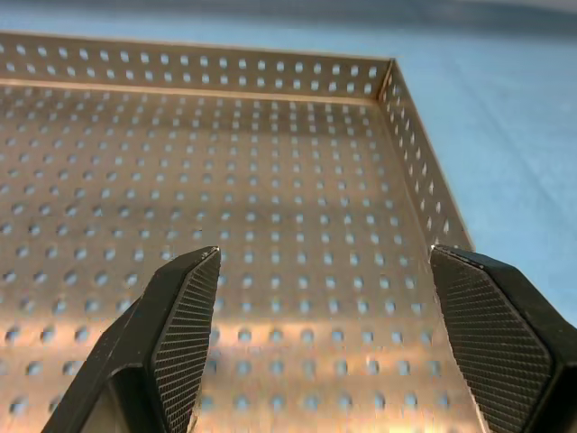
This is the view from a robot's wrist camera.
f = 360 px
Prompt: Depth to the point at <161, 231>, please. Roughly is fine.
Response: The camera is 20 centimetres from the point at <161, 231>.

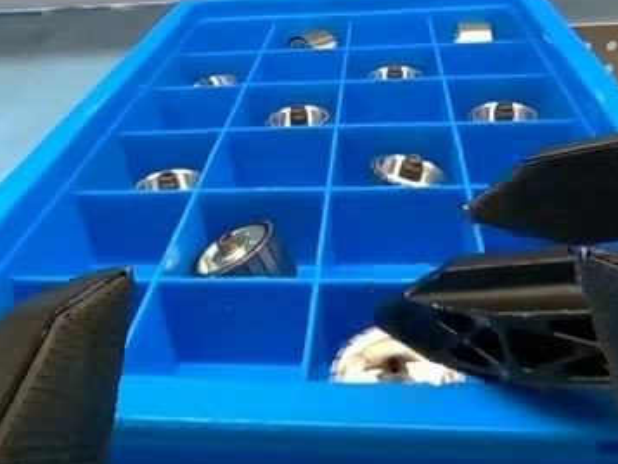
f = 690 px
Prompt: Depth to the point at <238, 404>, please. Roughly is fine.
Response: The camera is 15 centimetres from the point at <238, 404>.

